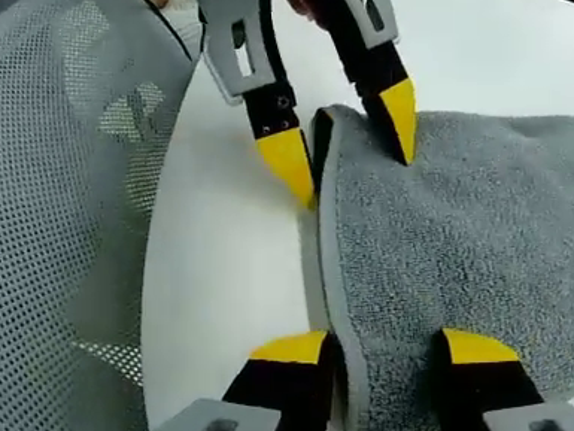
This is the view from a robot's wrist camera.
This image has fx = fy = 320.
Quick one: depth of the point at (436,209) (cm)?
13.8 cm.

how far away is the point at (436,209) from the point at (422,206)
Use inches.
That's roughly 0.3 in.

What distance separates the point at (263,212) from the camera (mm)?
I'd estimate 169 mm.

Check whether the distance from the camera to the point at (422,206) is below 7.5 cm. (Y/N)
N

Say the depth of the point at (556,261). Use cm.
Approximately 10.8 cm.

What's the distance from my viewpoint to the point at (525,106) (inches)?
Close to 7.8 in.

